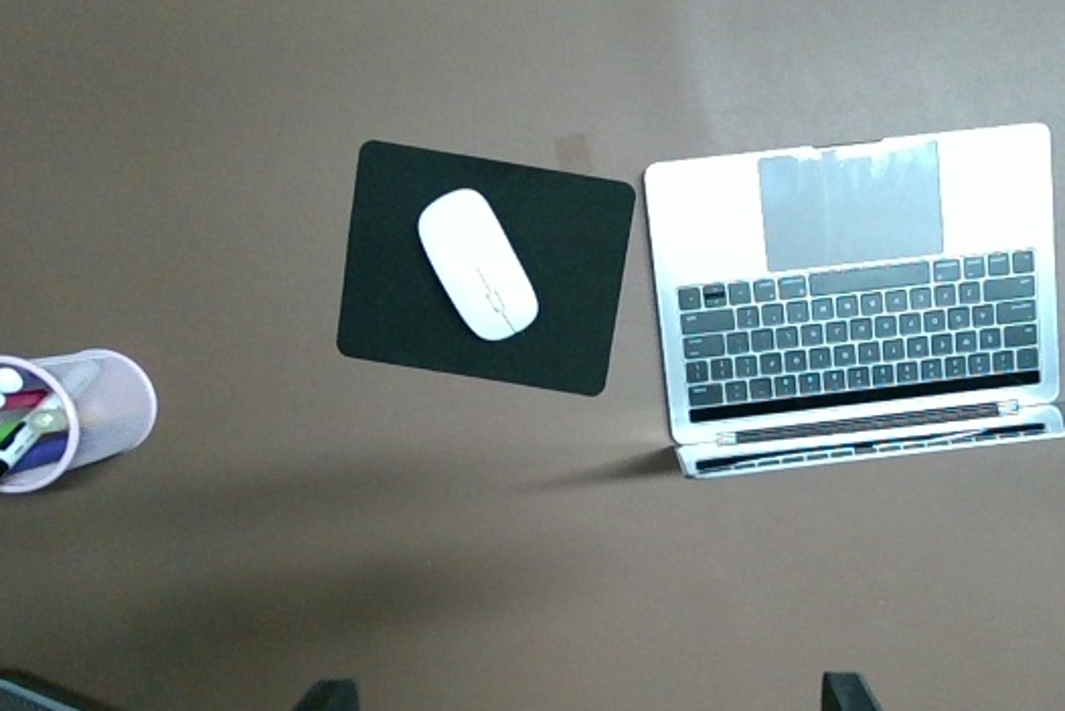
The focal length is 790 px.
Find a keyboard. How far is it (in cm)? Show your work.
Position in the image: (932, 327)
Edge pixels: (684, 354), (1036, 314)
Size in pixels = sqrt((1036 - 684)**2 + (354 - 314)**2) = 354 px
Actual size ~ 27.0 cm
Distance = focal length * actual size / size in pixels = 790 * 27.0 / 354 = 60.3 cm
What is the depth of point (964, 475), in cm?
61.9
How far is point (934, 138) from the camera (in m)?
0.579
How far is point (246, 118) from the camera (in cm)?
57.5
